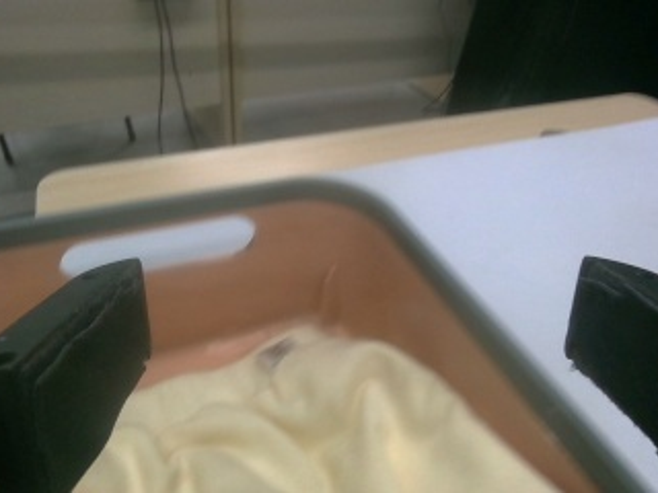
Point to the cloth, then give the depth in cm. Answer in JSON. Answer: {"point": [317, 432], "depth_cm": 19}
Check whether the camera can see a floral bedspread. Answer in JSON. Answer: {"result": false}
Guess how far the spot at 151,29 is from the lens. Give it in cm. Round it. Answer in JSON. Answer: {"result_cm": 119}
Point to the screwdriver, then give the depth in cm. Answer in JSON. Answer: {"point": null, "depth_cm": null}
